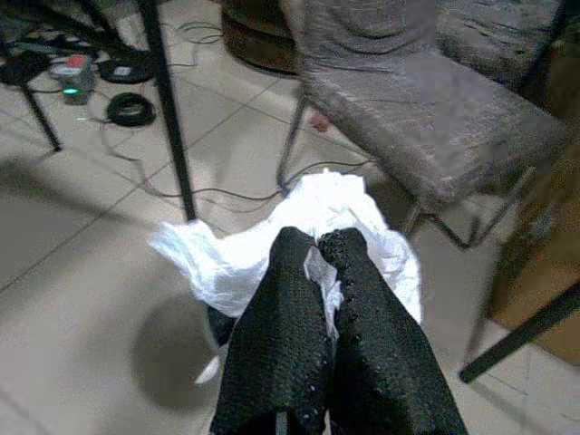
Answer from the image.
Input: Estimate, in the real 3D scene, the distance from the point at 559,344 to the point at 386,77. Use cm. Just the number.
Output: 68.6
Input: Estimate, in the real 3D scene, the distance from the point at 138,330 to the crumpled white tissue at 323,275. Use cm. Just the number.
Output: 81.1
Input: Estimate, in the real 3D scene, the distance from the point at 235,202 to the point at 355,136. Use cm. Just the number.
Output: 45.0
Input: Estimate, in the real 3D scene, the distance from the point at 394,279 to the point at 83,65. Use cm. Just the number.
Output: 146.7
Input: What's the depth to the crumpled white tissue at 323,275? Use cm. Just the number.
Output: 7.3
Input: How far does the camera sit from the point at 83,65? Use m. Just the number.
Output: 1.257
